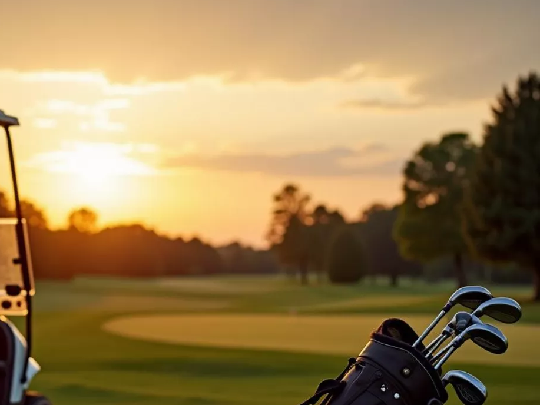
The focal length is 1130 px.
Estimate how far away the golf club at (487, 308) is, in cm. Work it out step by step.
Edges: (427, 350), (520, 307)
Actual span: about 36.8 cm
Apparent span = sqrt((520 - 427)^2 + (350 - 307)^2) = 102 px
Depth = focal length * actual span / apparent span = 1130 * 36.8 / 102 = 407.7 cm
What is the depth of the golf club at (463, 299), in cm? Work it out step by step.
Edges: (413, 344), (491, 293)
Actual span: about 34.6 cm
Apparent span = sqrt((491 - 413)^2 + (344 - 293)^2) = 93 px
Depth = focal length * actual span / apparent span = 1130 * 34.6 / 93 = 420.4 cm
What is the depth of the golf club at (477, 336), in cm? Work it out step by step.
Edges: (431, 361), (508, 343)
Actual span: about 28.0 cm
Apparent span = sqrt((508 - 431)^2 + (361 - 343)^2) = 79 px
Depth = focal length * actual span / apparent span = 1130 * 28.0 / 79 = 400.5 cm
